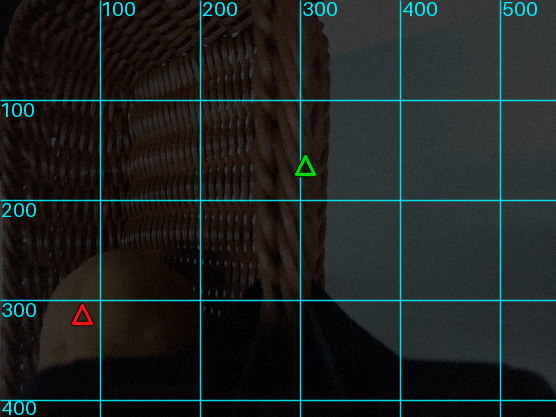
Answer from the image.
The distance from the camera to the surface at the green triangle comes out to 11 cm.
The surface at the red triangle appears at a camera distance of 15 cm.
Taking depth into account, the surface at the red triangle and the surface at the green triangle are 11 cm apart.
